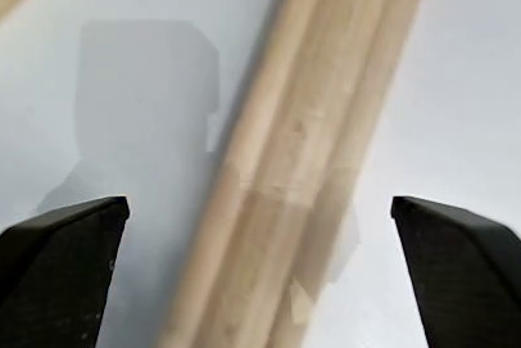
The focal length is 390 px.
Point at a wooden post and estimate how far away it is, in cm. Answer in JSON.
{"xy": [231, 340], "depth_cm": 10.6}
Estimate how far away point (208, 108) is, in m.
0.138
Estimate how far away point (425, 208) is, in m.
0.087
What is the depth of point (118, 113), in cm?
13.8
